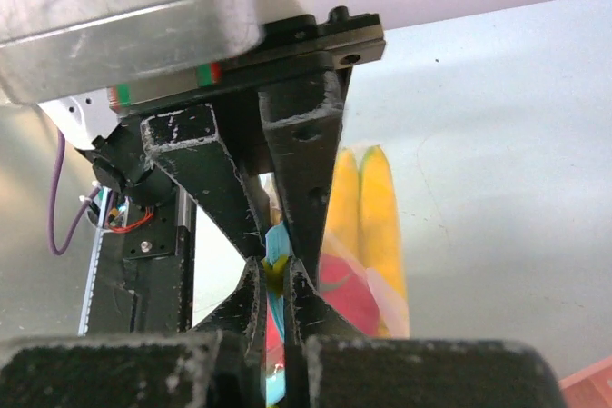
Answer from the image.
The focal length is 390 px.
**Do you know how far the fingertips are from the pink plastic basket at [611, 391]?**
38 cm, roughly.

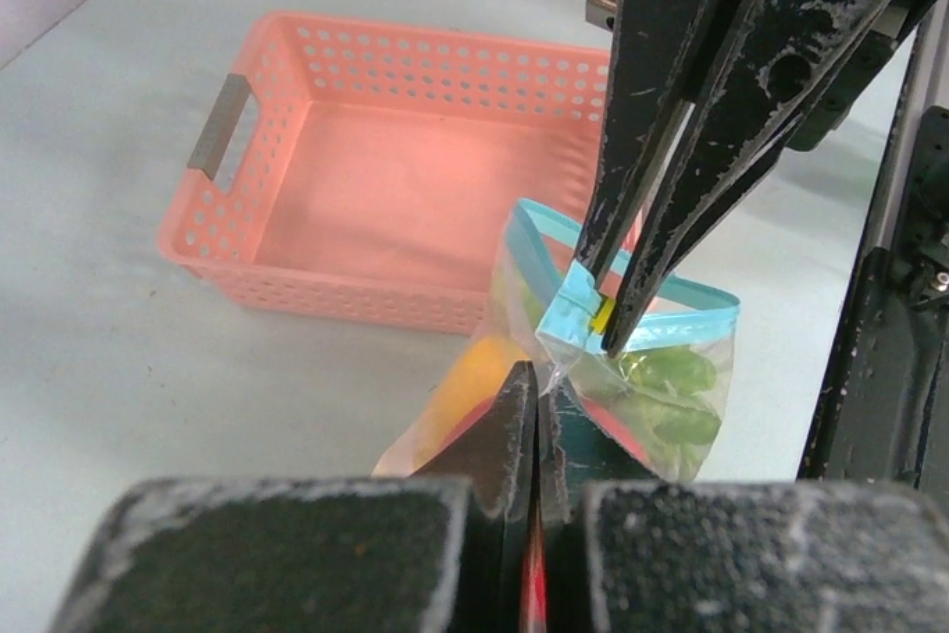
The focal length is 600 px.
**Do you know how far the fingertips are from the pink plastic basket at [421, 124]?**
39 cm, roughly.

